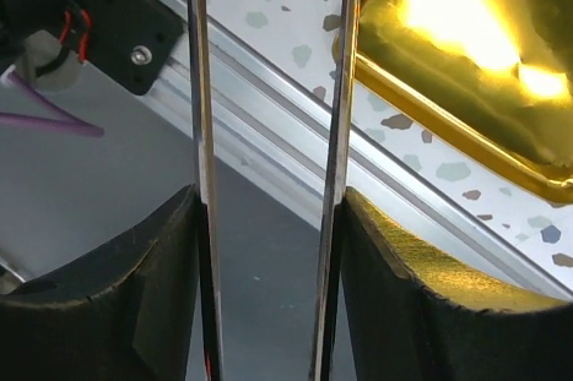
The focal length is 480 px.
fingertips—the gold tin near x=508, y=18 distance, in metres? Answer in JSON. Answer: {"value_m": 0.177}
